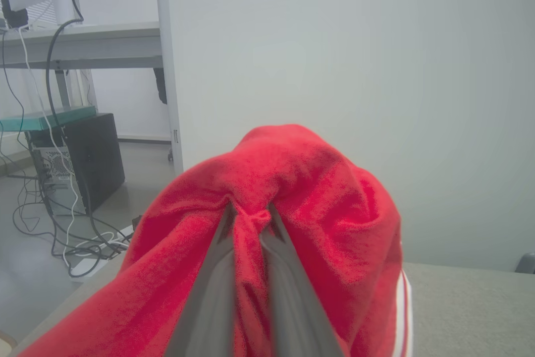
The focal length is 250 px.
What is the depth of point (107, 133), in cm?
132.5
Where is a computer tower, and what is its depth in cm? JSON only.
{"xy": [90, 149], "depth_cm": 117.6}
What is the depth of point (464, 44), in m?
0.45
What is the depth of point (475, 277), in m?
0.34
